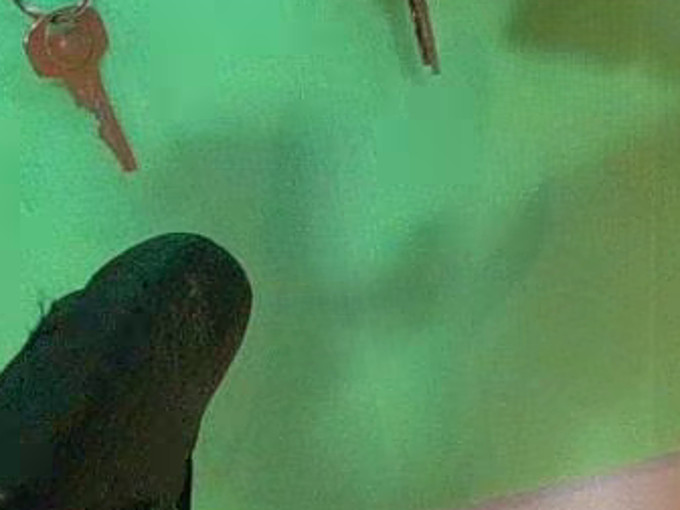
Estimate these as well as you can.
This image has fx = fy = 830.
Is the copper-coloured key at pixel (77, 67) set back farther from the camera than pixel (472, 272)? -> No.
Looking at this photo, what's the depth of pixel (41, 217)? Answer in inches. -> 10in.
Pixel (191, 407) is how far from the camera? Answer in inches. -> 4in.
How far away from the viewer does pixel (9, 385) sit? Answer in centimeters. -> 7cm.
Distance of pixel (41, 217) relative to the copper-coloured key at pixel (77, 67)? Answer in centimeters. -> 5cm.
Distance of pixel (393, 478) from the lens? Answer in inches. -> 14in.
